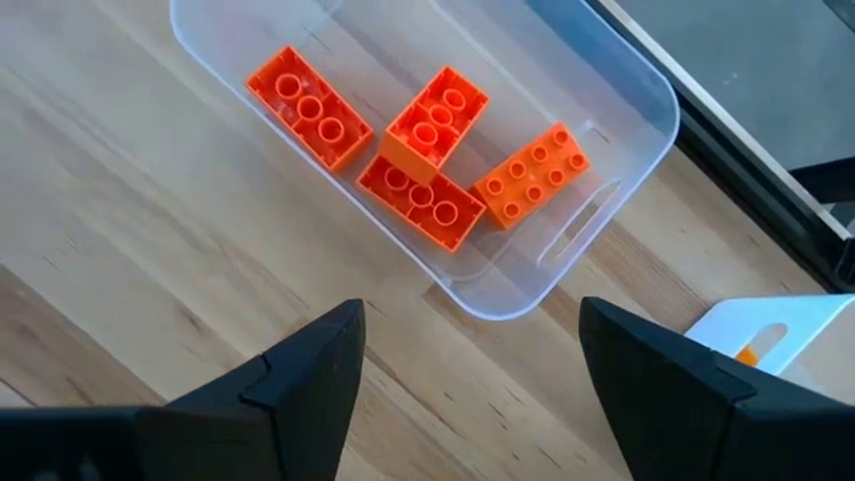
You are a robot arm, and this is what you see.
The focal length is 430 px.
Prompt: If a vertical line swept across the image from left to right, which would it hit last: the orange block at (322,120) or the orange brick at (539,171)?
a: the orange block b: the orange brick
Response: b: the orange brick

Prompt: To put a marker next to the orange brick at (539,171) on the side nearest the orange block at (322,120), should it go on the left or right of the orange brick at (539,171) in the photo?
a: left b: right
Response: a: left

